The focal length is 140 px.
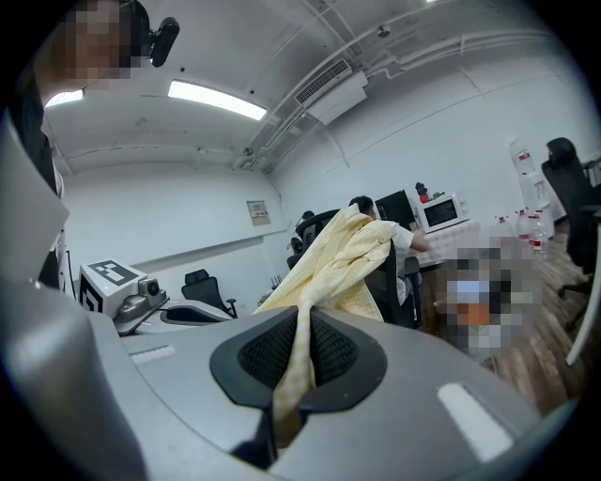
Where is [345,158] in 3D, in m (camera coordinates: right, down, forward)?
(0.740, -1.340, 2.225)

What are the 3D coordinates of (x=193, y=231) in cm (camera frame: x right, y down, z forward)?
(-170.2, -6.8, 192.3)

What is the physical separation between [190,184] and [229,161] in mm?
963

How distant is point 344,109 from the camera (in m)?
1.79

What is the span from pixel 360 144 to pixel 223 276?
10.321ft

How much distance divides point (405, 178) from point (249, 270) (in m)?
2.98

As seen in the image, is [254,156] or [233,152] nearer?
[233,152]

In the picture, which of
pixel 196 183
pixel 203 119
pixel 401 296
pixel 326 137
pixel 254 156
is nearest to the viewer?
pixel 401 296

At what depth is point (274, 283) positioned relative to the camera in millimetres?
2768

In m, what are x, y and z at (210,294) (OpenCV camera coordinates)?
(-1.303, 0.837, 1.743)

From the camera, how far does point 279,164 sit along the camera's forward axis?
3176 millimetres

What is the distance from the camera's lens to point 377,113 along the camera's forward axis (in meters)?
1.70

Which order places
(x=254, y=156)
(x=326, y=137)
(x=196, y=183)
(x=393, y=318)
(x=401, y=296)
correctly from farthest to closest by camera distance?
(x=254, y=156) → (x=326, y=137) → (x=196, y=183) → (x=401, y=296) → (x=393, y=318)

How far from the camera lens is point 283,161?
3.07 m

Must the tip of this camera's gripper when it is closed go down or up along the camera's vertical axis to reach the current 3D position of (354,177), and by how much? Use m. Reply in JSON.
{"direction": "up", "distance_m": 1.040}

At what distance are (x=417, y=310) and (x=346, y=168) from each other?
2.27m

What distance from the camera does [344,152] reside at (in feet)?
7.27

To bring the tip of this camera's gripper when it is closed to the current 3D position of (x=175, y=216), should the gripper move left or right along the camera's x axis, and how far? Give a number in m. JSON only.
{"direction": "left", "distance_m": 1.944}

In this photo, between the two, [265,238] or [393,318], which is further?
[265,238]

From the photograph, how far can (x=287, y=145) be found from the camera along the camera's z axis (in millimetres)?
2795

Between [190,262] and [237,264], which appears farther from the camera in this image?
[237,264]

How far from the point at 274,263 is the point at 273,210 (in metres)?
1.20

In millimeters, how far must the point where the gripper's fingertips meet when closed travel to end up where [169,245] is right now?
2436

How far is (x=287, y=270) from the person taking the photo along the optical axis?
10.094 ft

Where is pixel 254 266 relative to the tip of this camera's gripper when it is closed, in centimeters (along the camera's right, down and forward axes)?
(-88.5, 52.2, 247.4)

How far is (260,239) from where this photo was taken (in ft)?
9.26

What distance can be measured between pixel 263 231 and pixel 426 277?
115.11 inches
